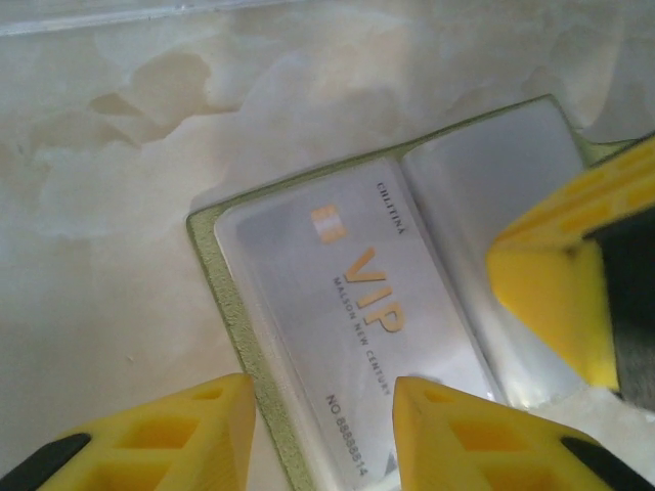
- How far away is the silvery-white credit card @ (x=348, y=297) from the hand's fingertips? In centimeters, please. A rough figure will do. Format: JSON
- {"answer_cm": 4}
